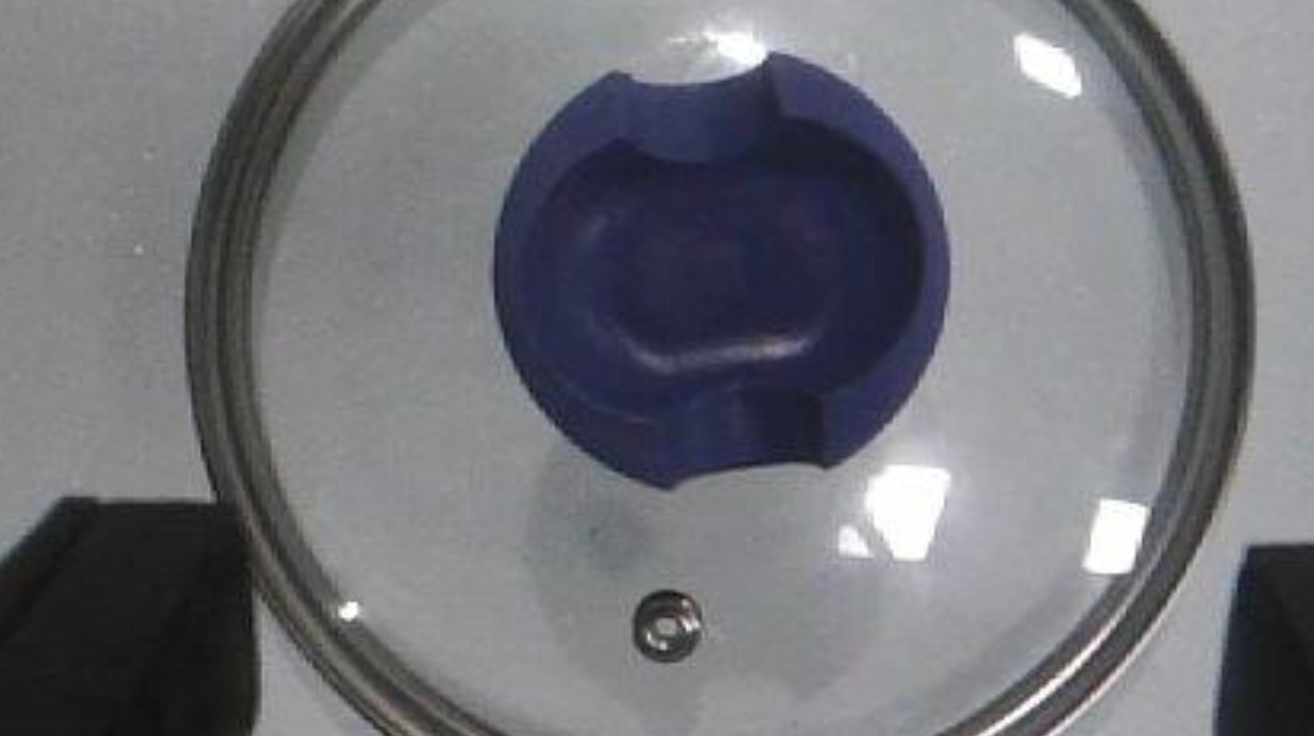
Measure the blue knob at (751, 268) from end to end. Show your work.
Real size ≈ 6.1 cm
Opposite edges: (494, 295), (948, 249)
Apparent size = √((948 - 494)² + (295 - 249)²) = 456 px
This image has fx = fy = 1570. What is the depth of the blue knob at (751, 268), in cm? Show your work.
Depth = focal length · real size / apparent size = 1570 · 6.1 / 456 = 21.0 cm
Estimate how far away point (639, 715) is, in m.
0.256
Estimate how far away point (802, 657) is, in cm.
25.7
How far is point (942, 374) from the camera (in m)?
0.264
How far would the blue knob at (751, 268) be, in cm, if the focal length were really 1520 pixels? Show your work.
Depth = focal length · real size / apparent size = 1520 · 6.1 / 456 = 20.3 cm
